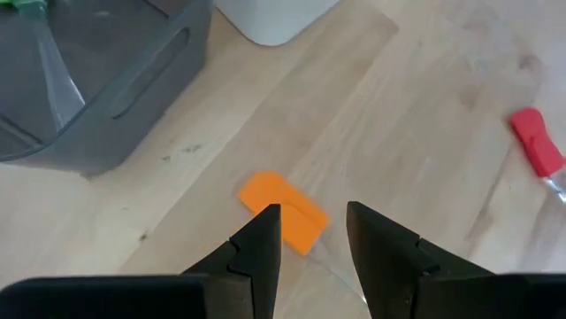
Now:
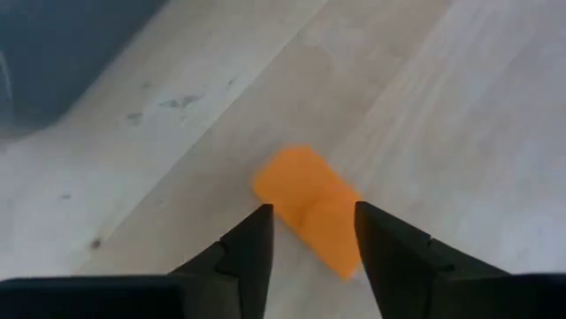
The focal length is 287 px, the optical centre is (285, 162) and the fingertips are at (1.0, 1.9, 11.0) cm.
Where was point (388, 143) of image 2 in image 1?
[327, 166]
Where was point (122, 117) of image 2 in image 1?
[158, 159]
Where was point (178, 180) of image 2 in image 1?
[192, 196]
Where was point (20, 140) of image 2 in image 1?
[98, 175]
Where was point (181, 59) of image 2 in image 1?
[192, 123]
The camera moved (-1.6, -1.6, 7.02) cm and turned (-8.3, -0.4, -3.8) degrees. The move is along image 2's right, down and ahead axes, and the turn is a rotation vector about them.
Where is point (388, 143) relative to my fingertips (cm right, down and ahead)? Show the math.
Same point in image 1: (327, 166)
Lens distortion: small
Corrected for the turn = (327, 166) rotated by (8.3, 0.4, 3.8) degrees = (330, 127)
Shift in x = 330 - 388 = -58 px
Pixels from centre = 330 - 285 = 45 px
Depth = (focal length * move right - pixels from centre * move ahead) / shift = (287 * (-1.6) - 45 * 7.02) / (-58) = (-459.2 - 315.9) / (-58) = -775.1 / (-58) = 13.4 cm
Right of the camera = (x - centre x) * depth / focal length = (388 - 285) * 13.4 / 287 = 4.8 cm
Down from the camera = (y - centre y) * depth / focal length = (143 - 162) * 13.4 / 287 = -0.9 cm
Offset = (right, down, depth) - fingertips = (4.8, -0.9, 13.4) - (1.0, 1.9, 11.0) = (3.8, -2.8, 2.4) cm
Between the fingers? no
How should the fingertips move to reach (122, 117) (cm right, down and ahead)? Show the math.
Same point in image 1: (158, 159)
Lens distortion: small
Corrected for the turn = (158, 159) rotated by (8.3, 0.4, 3.8) degrees = (160, 109)
Shift in x = 160 - 122 = 38 px
Pixels from centre = 160 - 285 = -125 px
Depth = (focal length * move right - pixels from centre * move ahead) / shift = (287 * (-1.6) - (-125) * 7.02) / 38 = (-459.2 - (-877.5)) / 38 = 418.3 / 38 = 11.0 cm
Right of the camera = (x - centre x) * depth / focal length = (122 - 285) * 11.0 / 287 = -6.2 cm
Down from the camera = (y - centre y) * depth / focal length = (117 - 162) * 11.0 / 287 = -1.7 cm
Offset = (right, down, depth) - fingertips = (-6.2, -1.7, 11.0) - (1.0, 1.9, 11.0) = (-7.2, -3.6, 0.0) cm
Between the fingers? no
